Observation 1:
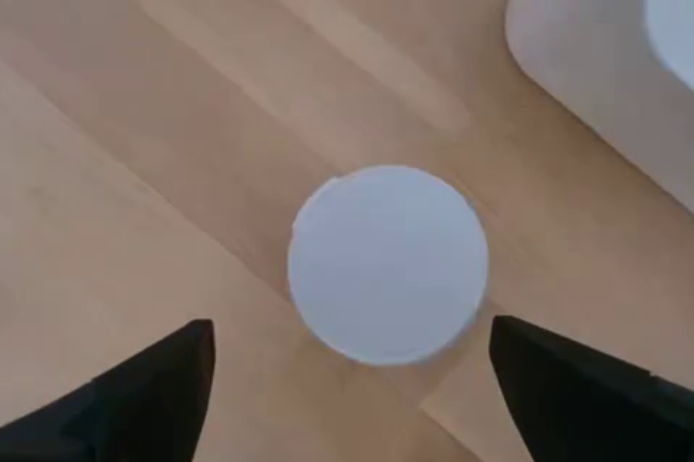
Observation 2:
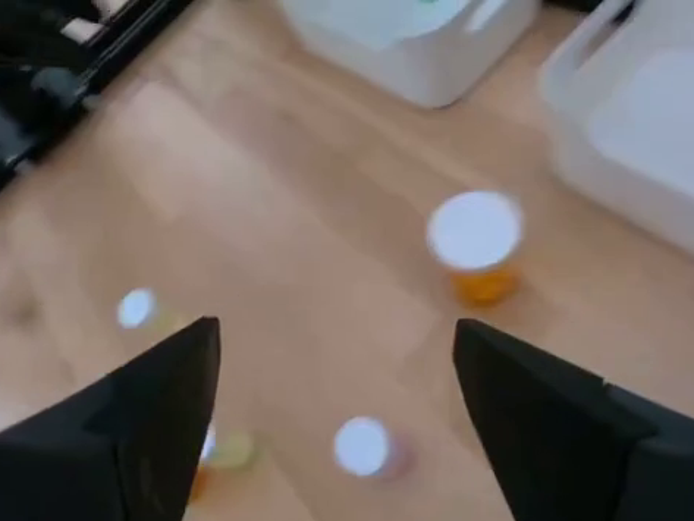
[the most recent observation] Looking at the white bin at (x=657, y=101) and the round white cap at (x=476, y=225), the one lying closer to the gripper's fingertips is the round white cap.
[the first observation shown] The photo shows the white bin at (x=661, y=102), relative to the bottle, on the right.
